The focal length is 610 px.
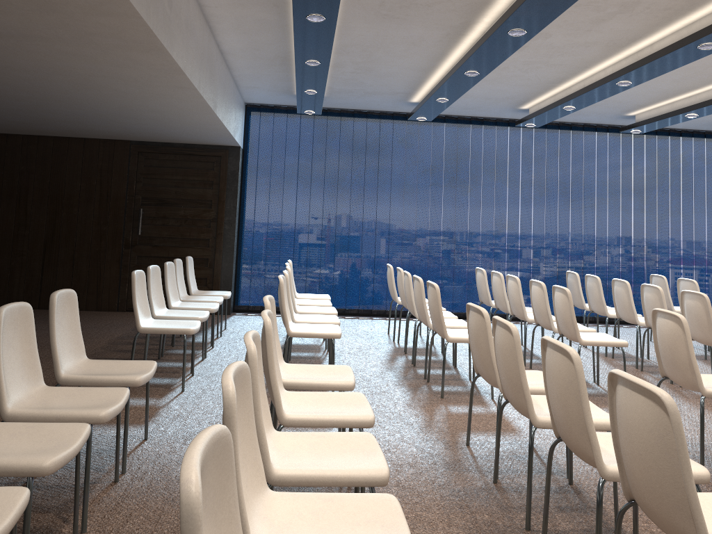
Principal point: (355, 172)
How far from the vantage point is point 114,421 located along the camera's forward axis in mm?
3955

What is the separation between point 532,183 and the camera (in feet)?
32.0

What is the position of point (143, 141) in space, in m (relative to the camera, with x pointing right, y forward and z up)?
(-3.11, 8.91, 0.46)

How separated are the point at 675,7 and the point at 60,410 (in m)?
4.94

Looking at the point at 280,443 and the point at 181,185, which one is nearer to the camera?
the point at 280,443

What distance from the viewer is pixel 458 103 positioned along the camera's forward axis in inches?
342

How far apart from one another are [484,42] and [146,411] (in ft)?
12.3

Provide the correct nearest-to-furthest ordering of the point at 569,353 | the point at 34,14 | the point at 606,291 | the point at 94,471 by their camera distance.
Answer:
the point at 569,353, the point at 94,471, the point at 34,14, the point at 606,291

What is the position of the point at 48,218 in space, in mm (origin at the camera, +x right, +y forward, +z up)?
(-4377, 8670, -651)

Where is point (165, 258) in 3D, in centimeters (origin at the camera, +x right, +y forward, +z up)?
(-275, 883, -124)

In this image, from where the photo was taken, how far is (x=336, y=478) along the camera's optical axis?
2.09 metres

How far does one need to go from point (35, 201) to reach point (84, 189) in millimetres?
695

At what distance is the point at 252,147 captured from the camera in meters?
9.26

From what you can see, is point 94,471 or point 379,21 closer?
point 94,471

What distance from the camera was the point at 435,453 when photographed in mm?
3632

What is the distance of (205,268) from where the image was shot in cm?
884

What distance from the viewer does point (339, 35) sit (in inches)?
231

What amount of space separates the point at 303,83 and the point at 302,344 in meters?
2.93

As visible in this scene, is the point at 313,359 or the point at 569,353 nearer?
the point at 569,353

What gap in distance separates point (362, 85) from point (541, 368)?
12.9ft

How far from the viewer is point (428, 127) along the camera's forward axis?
9.54 metres

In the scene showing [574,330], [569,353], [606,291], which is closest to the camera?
[569,353]

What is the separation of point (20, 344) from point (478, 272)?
226 inches
